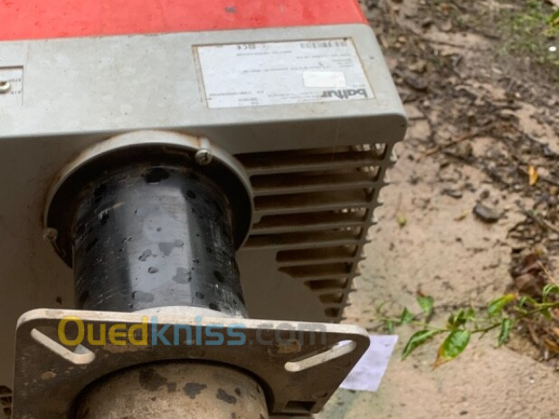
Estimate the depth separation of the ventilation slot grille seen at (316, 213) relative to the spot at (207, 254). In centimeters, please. around 9.7 cm
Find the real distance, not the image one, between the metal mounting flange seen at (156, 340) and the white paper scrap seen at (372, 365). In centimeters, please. around 47.0 cm
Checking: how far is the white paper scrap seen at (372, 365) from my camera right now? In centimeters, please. around 93.1 cm
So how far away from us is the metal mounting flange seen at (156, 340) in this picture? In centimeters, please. around 49.7 cm
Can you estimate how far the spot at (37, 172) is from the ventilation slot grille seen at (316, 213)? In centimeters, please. around 18.7 cm
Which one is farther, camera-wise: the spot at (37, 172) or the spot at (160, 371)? the spot at (37, 172)
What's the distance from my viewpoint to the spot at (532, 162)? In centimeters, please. around 110.6 cm
